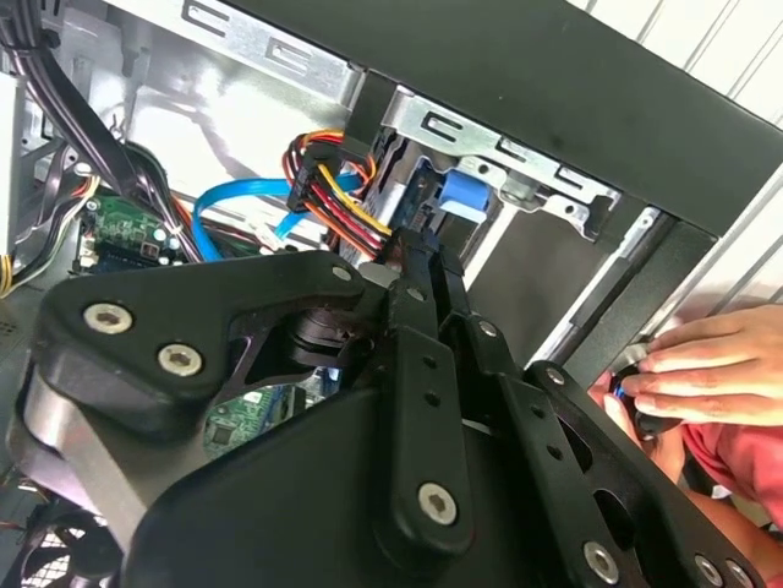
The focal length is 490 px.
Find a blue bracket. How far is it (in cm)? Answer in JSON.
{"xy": [464, 197], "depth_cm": 16.5}
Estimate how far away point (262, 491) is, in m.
0.06
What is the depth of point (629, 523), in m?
0.09
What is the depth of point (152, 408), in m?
0.06
